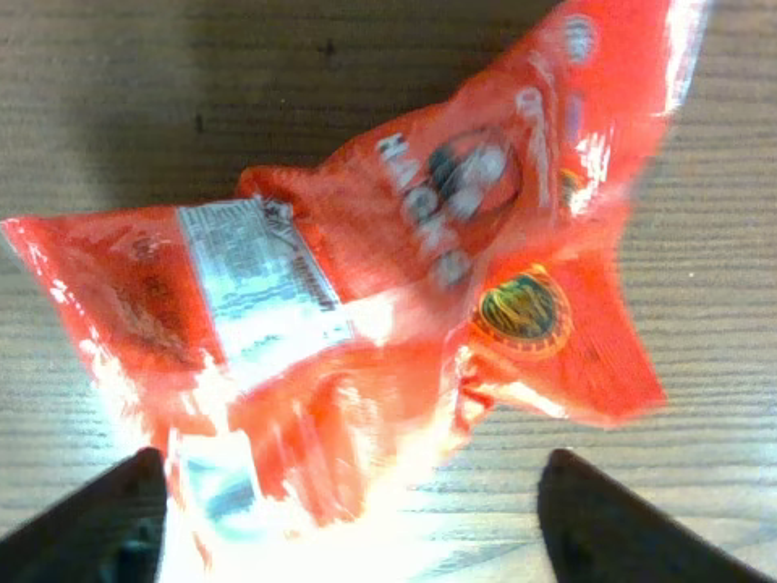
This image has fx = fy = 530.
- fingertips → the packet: 3.2 cm
